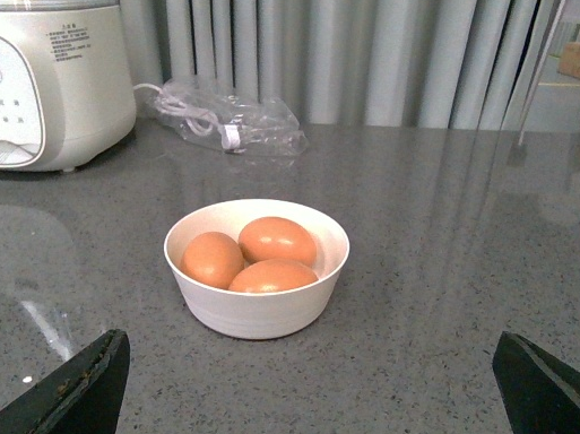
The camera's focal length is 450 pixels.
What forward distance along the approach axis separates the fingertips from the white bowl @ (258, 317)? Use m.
0.126 meters
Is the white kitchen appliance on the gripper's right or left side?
left
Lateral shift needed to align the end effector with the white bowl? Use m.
0.014 meters left
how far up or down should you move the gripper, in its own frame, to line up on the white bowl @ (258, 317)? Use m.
0.095 meters down
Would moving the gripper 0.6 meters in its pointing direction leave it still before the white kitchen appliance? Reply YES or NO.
NO
